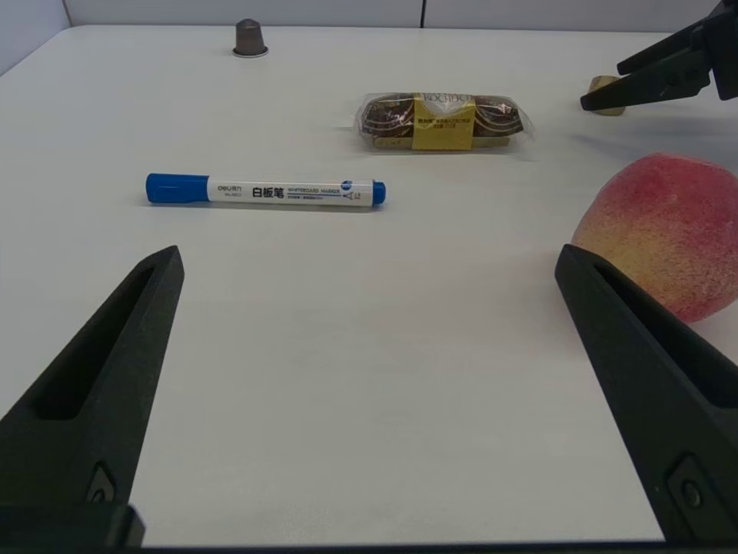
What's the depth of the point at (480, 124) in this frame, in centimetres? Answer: The camera is 40.3 cm from the point at (480, 124).
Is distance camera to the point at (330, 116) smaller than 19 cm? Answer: Nope.
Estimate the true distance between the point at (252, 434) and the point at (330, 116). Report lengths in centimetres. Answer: The distance is about 32.0 cm.
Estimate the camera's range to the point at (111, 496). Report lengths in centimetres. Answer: Its depth is about 8.3 cm.
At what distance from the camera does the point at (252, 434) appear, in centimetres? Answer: Around 22.9 cm.
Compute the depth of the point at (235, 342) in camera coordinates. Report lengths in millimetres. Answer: Looks like 266 mm.
